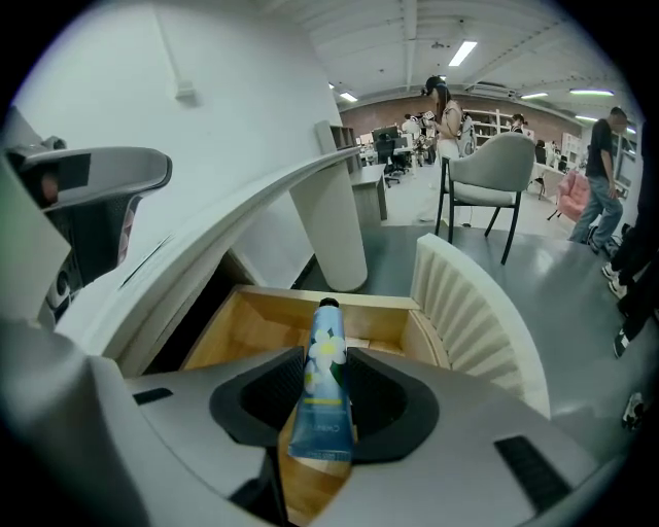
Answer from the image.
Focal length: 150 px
Prompt: Need depth of the spot at pixel <268, 311> from the camera. Report lengths in mm. No need to be exact. Digits only.
Response: 261

Prompt: Need depth of the spot at pixel <361, 204> from the camera. Report lengths in mm. No need to be exact. Digits only.
Response: 1426

Prompt: Need depth of the spot at pixel <337, 205> from the camera. Report lengths in mm. No need to be exact. Digits only.
Response: 630

